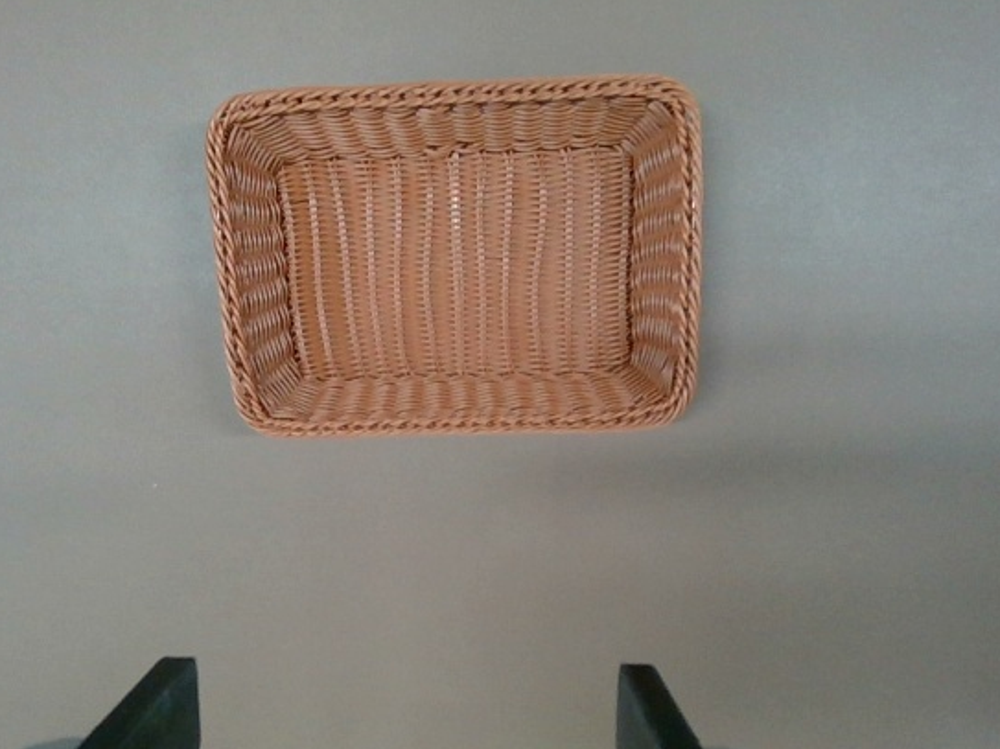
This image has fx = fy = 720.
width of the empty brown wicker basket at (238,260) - 0.242 meters
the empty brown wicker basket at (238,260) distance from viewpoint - 0.520 meters
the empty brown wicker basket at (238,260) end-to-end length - 0.344 meters
